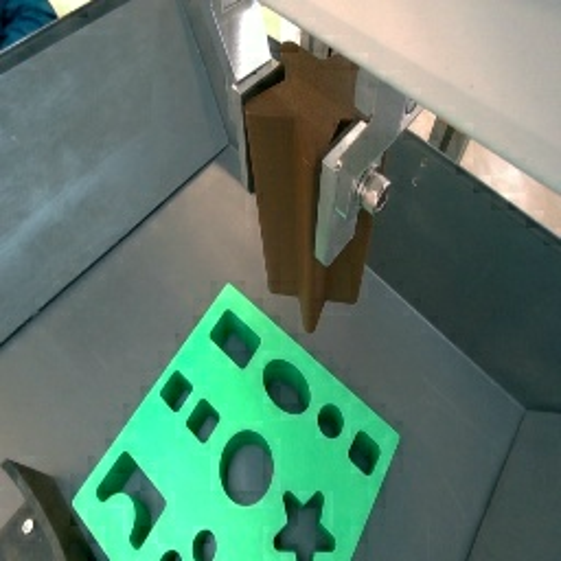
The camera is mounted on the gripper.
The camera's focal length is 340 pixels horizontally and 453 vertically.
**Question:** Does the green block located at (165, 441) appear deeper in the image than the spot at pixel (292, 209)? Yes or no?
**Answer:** yes

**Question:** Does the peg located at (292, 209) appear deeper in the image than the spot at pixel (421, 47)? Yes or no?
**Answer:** yes

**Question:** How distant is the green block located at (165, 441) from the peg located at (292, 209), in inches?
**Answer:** I get 10.5 inches.

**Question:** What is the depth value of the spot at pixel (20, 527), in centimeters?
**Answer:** Close to 35.0 centimeters.

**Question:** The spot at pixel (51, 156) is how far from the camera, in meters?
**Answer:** Roughly 0.438 meters.

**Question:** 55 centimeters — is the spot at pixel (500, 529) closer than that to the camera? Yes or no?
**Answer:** yes

